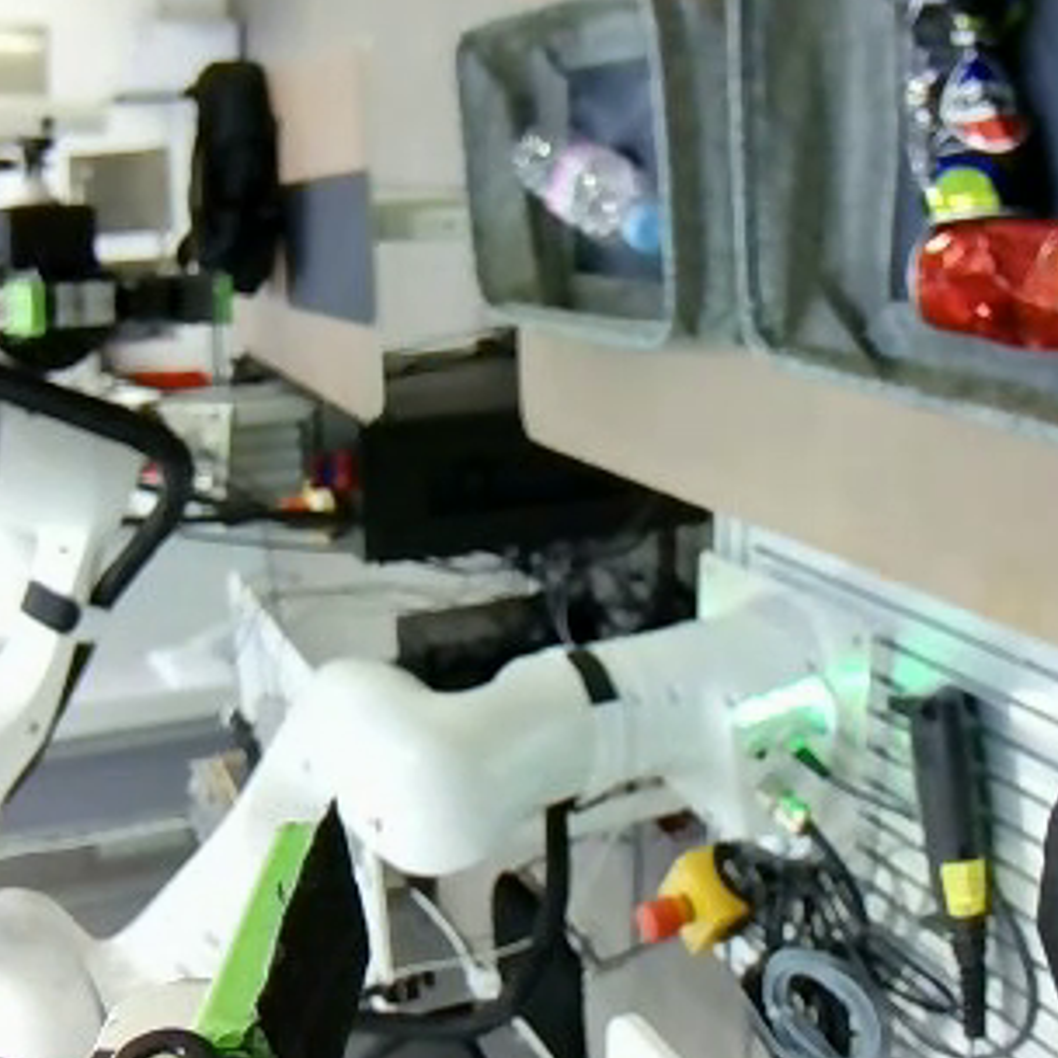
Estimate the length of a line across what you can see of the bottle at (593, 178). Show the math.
Physical span ≈ 5.8 cm
Edge pixels: (577, 228), (603, 148)
Span in the image = √((603 - 577)² + (228 - 148)²) = 84 px
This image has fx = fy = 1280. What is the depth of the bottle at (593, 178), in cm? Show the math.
Distance = focal length · physical span / span in the image = 1280 · 5.8 / 84 = 88.4 cm
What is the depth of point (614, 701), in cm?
92.3
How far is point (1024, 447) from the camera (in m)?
0.590
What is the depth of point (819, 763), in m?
0.954
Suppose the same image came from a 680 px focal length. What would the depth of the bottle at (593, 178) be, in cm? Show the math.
Distance = focal length · physical span / span in the image = 680 · 5.8 / 84 = 47.0 cm
